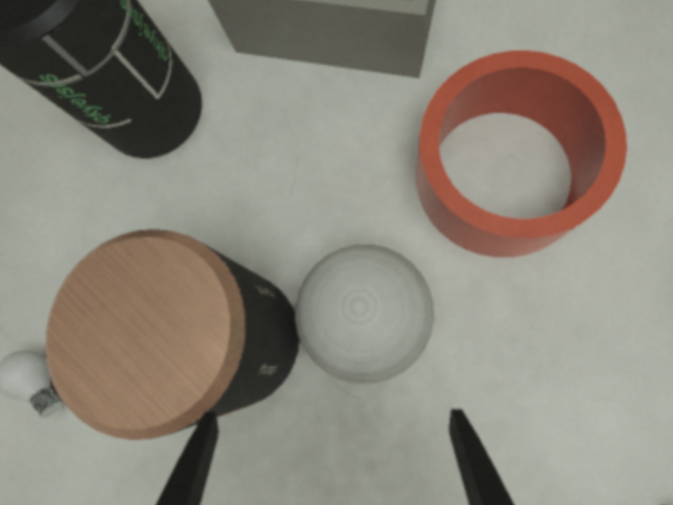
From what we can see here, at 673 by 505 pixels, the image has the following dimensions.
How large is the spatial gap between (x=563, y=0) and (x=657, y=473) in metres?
0.27

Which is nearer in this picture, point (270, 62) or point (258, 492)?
point (258, 492)

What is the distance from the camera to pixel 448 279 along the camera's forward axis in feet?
0.90

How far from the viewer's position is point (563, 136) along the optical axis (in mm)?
274

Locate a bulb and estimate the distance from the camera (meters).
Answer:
(27,382), 0.268 meters

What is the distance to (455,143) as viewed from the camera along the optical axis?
0.947 ft

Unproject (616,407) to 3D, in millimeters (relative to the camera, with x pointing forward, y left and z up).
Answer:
(252, -141, -78)

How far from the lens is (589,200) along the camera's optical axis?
22.6 cm

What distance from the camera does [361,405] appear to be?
0.27 m

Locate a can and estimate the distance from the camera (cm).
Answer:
[165, 336], 17.3 cm

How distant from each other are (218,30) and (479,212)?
0.686ft

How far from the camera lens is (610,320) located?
0.26m

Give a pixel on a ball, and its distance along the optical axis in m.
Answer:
(364, 314), 0.209 m

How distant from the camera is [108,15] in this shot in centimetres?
21.0

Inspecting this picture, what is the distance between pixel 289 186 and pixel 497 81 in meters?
0.13

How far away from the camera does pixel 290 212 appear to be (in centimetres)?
29.2

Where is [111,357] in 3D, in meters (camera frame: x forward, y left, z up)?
(0.173, 0.078, -0.036)

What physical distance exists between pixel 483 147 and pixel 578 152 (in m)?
0.05
